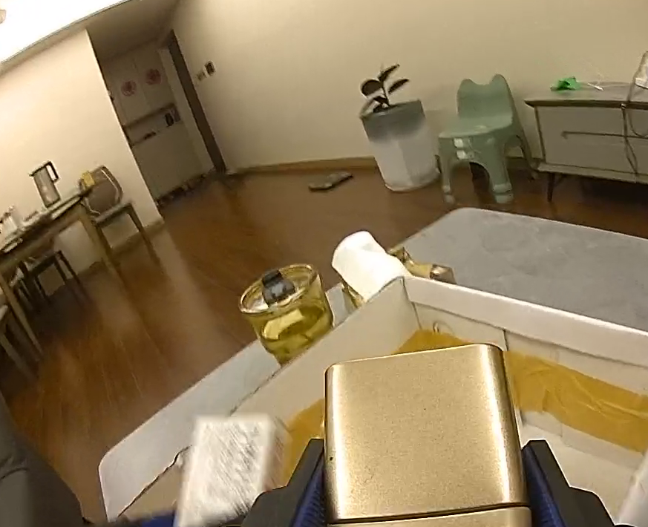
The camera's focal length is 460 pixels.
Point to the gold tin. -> (427, 453)
